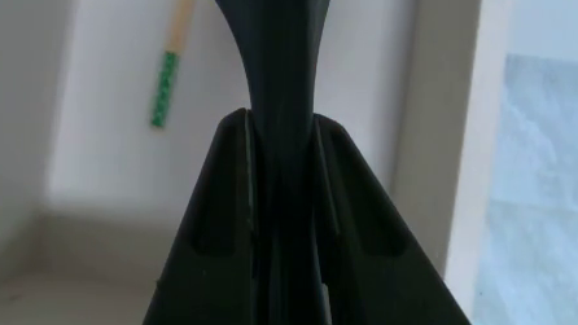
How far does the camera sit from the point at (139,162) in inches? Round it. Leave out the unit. 15
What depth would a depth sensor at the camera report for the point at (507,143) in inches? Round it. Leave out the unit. 30
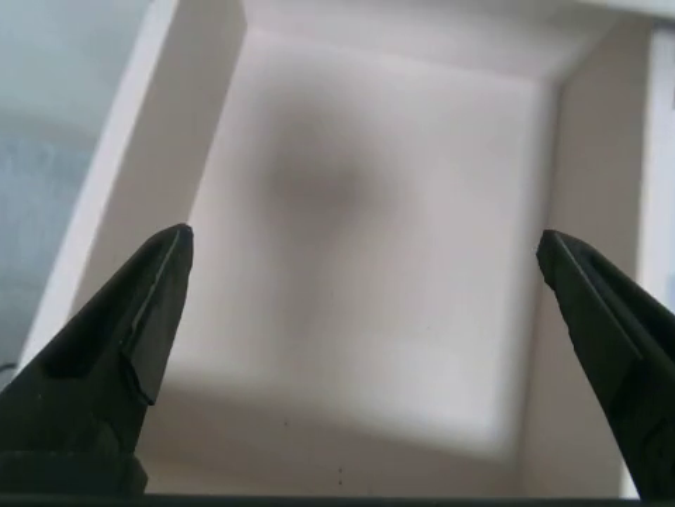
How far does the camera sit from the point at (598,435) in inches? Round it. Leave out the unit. 11
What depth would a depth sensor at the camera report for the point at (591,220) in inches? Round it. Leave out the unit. 13
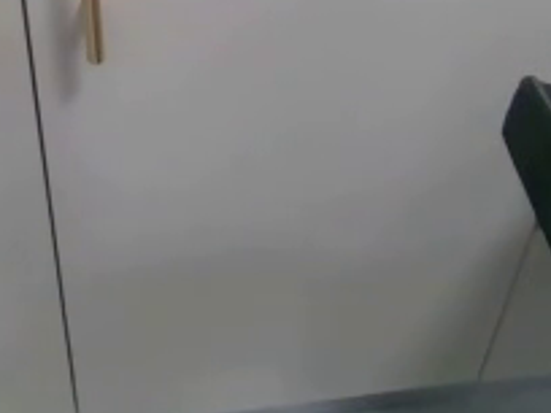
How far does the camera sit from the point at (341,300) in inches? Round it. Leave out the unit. 32
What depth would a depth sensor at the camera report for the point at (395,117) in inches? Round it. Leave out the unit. 26
